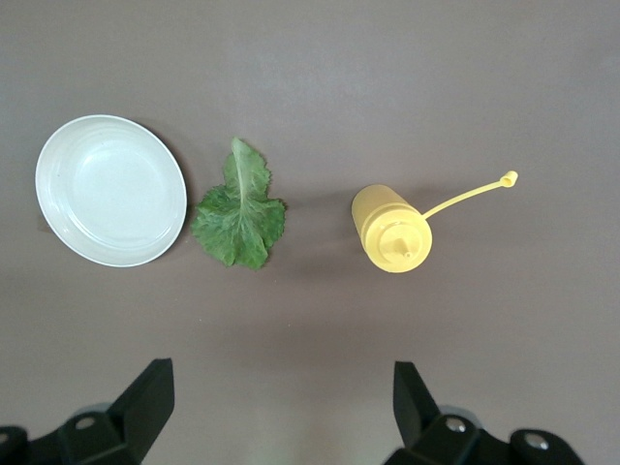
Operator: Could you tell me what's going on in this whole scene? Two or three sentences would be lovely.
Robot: A round white plate, a green leaf and a yellow squeeze bottle lie spread out across a plain grey-brown surface. Two black gripper fingers reach in from the bottom corners, and nothing is between them.
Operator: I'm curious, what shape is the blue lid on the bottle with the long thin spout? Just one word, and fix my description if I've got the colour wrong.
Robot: Yellow
Operator: How far does the camera sit from the lettuce leaf located at (239, 208)? Use m. Just the number.
Robot: 0.491
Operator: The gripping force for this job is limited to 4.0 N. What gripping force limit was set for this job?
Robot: The gripping force is limited to 4.0 N.
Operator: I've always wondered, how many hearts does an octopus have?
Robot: An octopus has three hearts.
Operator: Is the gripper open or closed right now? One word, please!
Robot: Open
Operator: Please compare the surface at (99, 89) and the surface at (291, 437) and say which is nearer to the camera.
Robot: surface at (99, 89)
